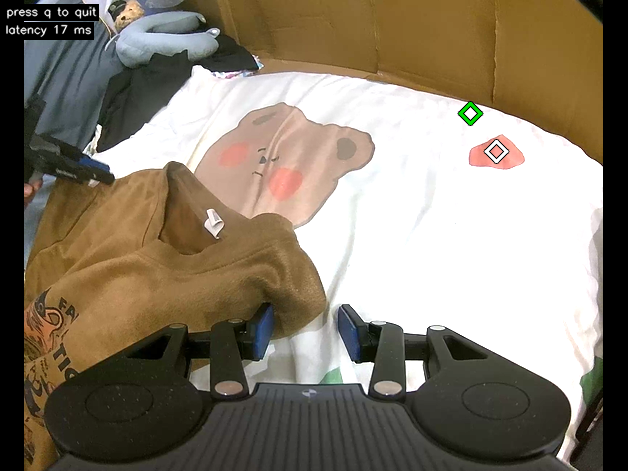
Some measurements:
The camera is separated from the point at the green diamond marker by 10.8 inches.
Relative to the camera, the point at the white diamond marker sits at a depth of 8.9 inches.
